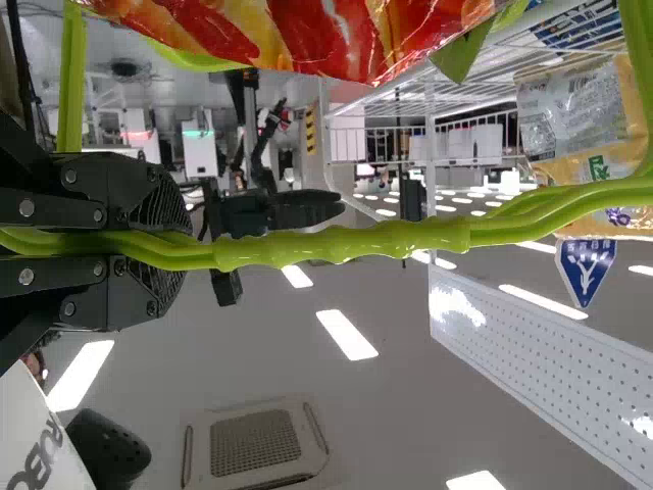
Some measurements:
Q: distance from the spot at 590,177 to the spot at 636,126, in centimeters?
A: Roughly 7.0 centimeters.
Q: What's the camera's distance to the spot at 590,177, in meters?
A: It's 0.472 meters away.
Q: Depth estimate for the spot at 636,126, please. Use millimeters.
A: It's 423 millimeters away.
